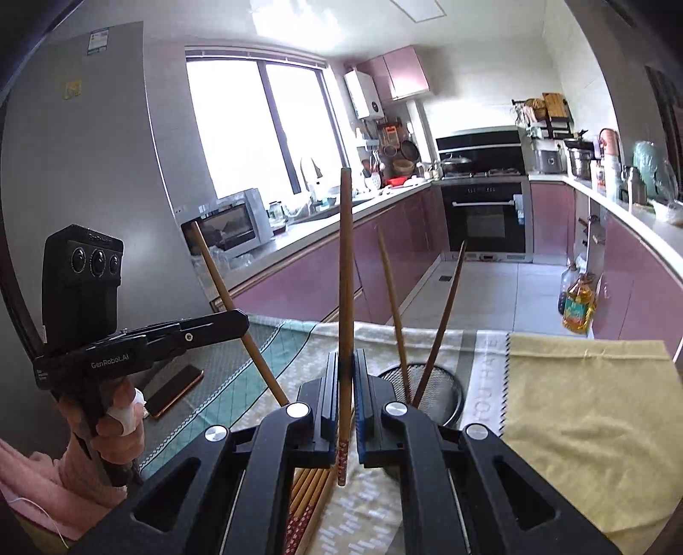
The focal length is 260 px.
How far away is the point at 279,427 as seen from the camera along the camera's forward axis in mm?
70

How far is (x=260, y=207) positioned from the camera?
104.2cm

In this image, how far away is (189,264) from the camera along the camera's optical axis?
1.912 feet

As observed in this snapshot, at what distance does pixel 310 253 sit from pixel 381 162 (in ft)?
5.847

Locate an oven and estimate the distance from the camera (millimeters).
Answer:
(484, 213), 1975 millimeters

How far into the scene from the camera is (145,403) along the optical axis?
1.292ft

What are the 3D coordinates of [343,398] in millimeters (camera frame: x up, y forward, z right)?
(-46, 111, 0)

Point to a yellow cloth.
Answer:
(588, 410)

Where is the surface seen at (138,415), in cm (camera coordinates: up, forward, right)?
(-9.6, 14.6, -16.5)

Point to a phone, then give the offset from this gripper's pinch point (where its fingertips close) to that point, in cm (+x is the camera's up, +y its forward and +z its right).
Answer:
(175,391), offset (-15.3, 28.8, -33.4)

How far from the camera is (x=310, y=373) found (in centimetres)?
40.2

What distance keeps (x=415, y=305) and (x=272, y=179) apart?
54.02 inches

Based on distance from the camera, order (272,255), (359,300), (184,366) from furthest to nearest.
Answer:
1. (359,300)
2. (272,255)
3. (184,366)

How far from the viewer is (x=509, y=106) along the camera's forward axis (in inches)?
65.27

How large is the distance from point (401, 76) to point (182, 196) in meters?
2.334

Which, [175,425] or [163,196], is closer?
[175,425]

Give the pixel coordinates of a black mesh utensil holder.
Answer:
(439, 384)

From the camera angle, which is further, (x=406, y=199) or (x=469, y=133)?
(x=469, y=133)

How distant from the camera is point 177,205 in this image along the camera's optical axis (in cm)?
106.6

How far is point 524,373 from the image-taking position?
272 millimetres

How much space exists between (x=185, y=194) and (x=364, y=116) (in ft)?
6.064
